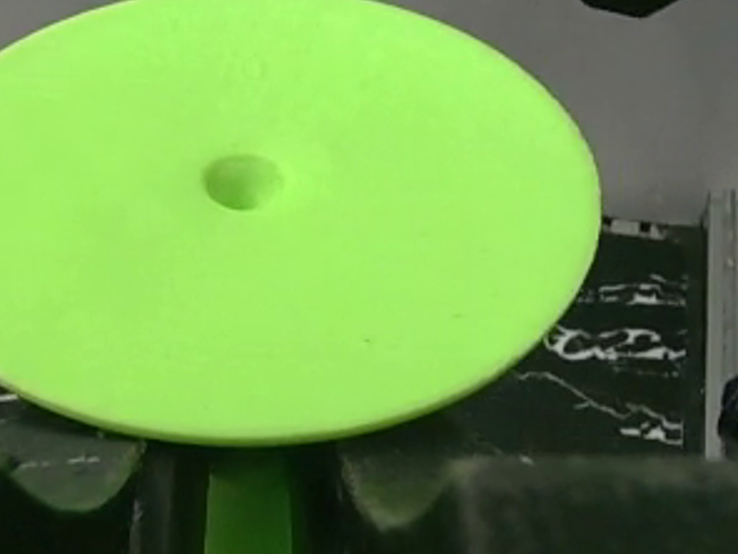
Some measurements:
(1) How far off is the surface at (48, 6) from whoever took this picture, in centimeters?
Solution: 82.0 centimeters
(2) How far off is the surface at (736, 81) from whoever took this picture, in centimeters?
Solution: 72.1 centimeters
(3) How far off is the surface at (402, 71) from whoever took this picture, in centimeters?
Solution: 11.3 centimeters
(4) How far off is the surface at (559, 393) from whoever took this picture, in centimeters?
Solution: 68.0 centimeters
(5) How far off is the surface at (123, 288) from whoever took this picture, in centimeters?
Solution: 9.2 centimeters
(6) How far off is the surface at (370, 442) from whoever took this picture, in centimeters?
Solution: 8.6 centimeters
